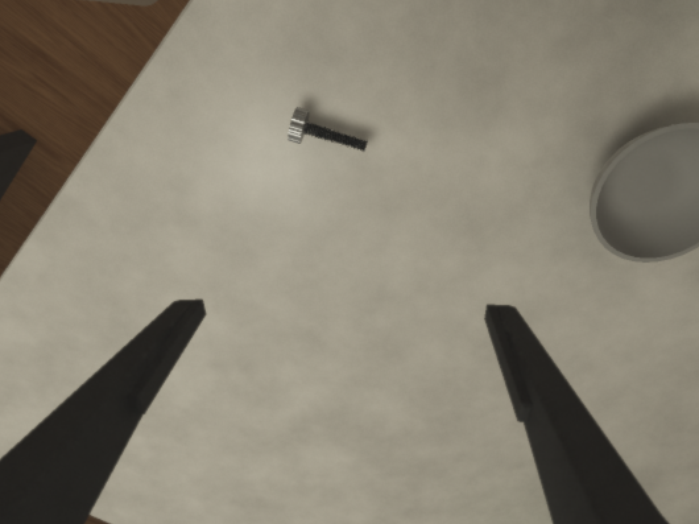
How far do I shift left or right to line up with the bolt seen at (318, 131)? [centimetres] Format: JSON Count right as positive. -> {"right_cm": -2.7}
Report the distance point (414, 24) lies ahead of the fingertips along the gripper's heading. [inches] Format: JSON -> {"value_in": 5.7}
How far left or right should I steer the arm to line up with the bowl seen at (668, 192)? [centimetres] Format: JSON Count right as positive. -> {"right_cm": 18.4}
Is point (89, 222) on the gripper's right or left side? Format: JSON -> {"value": "left"}
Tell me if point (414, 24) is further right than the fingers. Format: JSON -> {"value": true}
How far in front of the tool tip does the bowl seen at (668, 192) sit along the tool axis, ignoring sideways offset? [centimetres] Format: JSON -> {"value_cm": 14.2}
